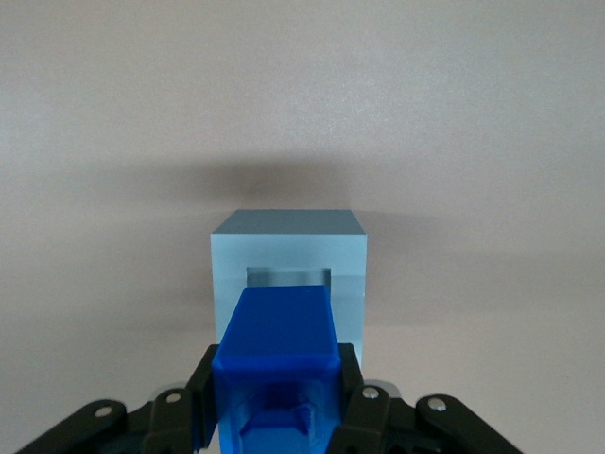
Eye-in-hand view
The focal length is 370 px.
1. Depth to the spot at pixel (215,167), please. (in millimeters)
Maybe 277 millimeters.
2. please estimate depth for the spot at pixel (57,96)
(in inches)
Roughly 10.5 inches.
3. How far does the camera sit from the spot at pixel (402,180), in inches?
It's roughly 11.0 inches from the lens.
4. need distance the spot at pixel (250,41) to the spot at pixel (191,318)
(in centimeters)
About 22.1 centimeters.
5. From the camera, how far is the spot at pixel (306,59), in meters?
It's 0.260 meters away.
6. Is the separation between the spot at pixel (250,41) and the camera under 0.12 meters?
no
